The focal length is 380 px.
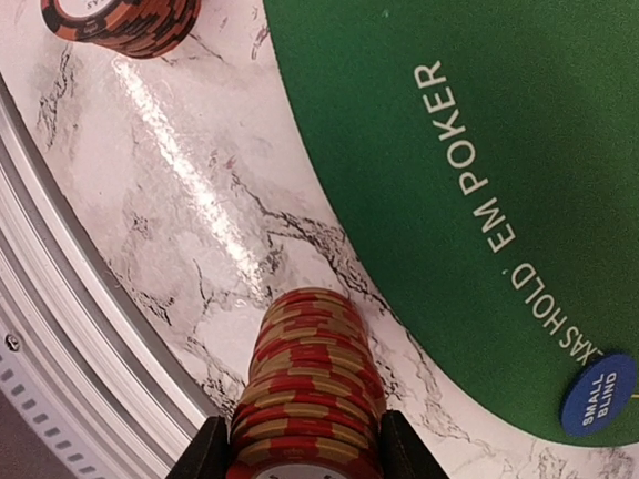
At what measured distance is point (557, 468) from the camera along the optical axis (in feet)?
0.535

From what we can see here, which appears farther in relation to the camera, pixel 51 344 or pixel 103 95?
pixel 51 344

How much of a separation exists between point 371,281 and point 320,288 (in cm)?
1.9

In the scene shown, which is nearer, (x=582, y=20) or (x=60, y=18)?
(x=60, y=18)

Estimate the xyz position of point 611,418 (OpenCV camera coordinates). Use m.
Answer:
(0.156, 0.094, 0.146)

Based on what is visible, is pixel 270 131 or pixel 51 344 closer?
pixel 270 131

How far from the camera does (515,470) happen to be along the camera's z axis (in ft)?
0.531

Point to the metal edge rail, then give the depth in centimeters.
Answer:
(20, 311), 14.7 centimeters

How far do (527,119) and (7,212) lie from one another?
0.221 m

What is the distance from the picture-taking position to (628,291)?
134 millimetres

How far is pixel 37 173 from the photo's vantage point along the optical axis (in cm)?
13.0

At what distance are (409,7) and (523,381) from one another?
156mm

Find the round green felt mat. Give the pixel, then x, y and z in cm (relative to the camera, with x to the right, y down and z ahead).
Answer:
(486, 111), at (5.8, -4.4, 11.9)

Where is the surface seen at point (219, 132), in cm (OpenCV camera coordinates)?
(-3.4, -3.7, 12.5)

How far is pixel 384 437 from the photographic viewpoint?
0.084m

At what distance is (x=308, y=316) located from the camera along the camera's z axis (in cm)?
11.7

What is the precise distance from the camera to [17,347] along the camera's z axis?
15.1 cm

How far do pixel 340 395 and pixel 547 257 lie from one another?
100 millimetres

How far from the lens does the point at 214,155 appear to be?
0.417 ft
